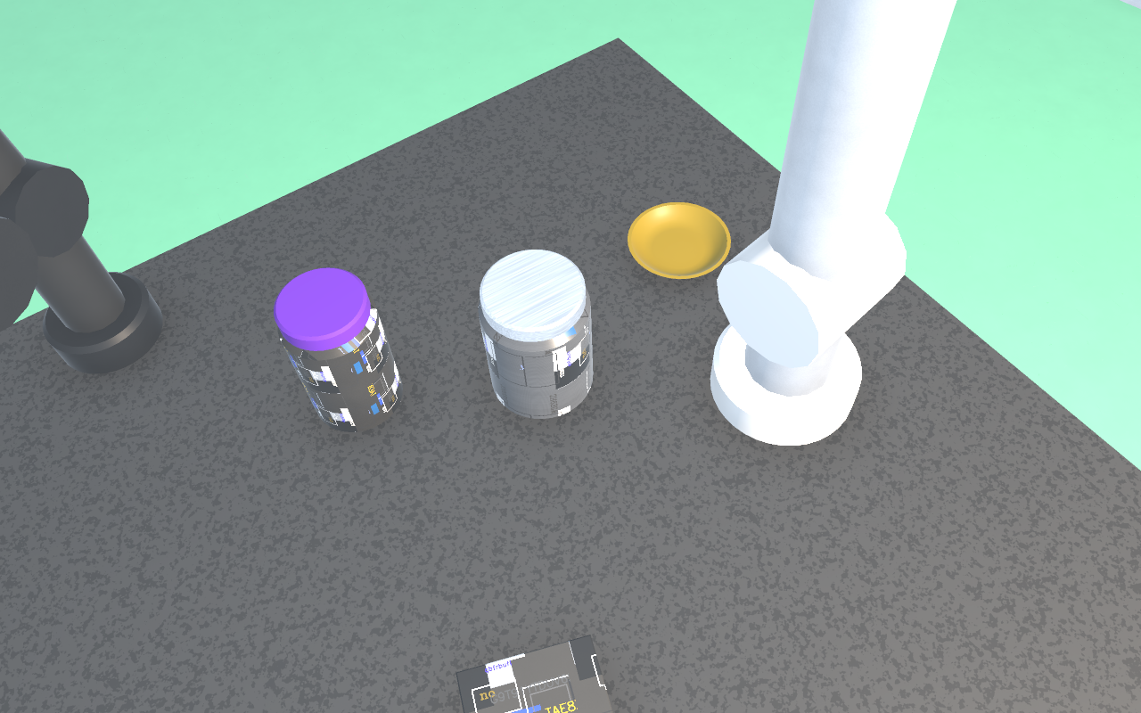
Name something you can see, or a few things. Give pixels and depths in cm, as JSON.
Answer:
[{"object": "bowl", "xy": [678, 240], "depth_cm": 77.6}]

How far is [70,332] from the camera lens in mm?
705

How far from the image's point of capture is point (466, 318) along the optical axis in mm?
743

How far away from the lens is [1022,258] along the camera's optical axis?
1594mm

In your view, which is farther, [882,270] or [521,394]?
[521,394]

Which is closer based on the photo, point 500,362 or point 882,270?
point 882,270

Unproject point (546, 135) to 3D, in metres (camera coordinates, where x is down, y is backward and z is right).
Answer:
(-0.207, -0.863, -0.022)

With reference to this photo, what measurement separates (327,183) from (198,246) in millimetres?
126

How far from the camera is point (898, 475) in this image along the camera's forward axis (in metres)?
0.65

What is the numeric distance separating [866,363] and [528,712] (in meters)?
0.36

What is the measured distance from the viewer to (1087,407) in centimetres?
142.0

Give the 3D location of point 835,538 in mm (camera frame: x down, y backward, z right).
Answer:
(123, -623, 179)

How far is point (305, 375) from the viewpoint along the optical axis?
24.63 inches

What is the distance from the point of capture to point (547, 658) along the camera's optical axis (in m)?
0.56

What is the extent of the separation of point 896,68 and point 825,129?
1.90 inches

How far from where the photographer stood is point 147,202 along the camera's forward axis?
1757 mm

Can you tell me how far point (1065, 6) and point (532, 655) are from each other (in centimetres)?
203.1

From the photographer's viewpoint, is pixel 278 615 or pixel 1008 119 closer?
pixel 278 615
